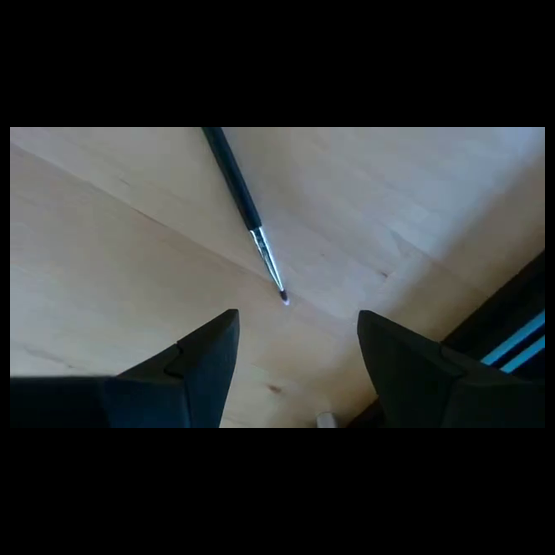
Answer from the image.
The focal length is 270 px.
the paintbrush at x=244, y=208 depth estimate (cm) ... 10.4
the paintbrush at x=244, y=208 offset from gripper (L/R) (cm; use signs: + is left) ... 2.3
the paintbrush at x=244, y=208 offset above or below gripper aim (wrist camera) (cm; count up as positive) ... 4.3
